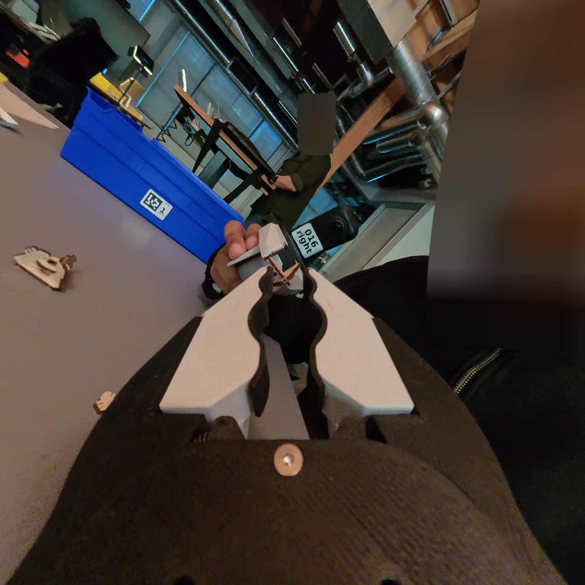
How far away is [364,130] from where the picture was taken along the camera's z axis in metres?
2.735

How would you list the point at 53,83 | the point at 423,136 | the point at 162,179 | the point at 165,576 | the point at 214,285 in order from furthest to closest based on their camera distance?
the point at 423,136
the point at 53,83
the point at 162,179
the point at 214,285
the point at 165,576

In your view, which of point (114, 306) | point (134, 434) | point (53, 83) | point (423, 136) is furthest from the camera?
point (423, 136)

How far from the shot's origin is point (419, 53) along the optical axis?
257.1 cm

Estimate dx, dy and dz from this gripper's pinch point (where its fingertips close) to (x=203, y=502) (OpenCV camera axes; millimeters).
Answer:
(-16, 52, -108)

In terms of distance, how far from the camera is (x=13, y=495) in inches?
3.43

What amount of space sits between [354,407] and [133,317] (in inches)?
8.00

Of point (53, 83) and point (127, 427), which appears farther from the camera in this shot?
point (53, 83)

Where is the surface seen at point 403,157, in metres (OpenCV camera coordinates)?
(1.485, -1.802, 3.273)

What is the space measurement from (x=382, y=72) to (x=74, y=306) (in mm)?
3543

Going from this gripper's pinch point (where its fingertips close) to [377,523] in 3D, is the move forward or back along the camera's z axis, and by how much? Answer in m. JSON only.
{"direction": "back", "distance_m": 0.111}

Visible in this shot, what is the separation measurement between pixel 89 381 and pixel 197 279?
0.815 ft

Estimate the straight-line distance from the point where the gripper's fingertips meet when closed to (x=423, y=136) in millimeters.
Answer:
3015

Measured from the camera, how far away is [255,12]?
3.508 metres

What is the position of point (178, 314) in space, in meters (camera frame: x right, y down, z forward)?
(-0.120, 0.023, 0.257)

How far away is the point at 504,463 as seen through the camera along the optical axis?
0.635 feet

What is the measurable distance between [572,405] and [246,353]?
27.1 centimetres

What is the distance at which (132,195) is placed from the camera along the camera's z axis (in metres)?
0.393

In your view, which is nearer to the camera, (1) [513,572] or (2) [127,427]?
(1) [513,572]

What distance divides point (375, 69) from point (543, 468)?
3.625 m

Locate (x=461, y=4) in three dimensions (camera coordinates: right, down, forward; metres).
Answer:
(1.539, -2.627, 2.240)

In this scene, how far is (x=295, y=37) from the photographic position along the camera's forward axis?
11.288 feet

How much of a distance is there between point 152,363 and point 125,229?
0.323 meters

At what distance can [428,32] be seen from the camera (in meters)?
2.523

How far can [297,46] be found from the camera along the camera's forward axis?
3.660 m

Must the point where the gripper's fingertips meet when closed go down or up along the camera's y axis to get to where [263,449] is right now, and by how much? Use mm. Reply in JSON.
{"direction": "down", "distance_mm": 48}
